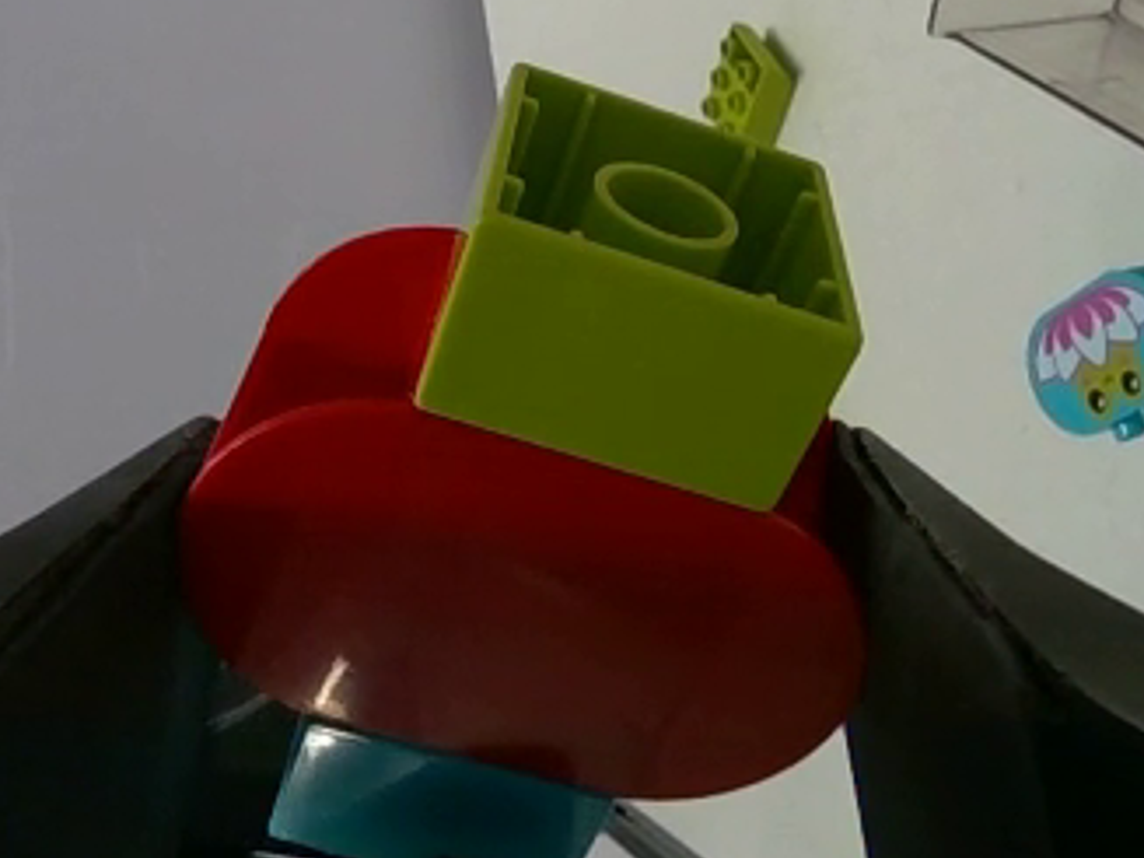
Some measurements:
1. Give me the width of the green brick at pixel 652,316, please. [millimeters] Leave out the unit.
31
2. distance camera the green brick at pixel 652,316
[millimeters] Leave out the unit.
105
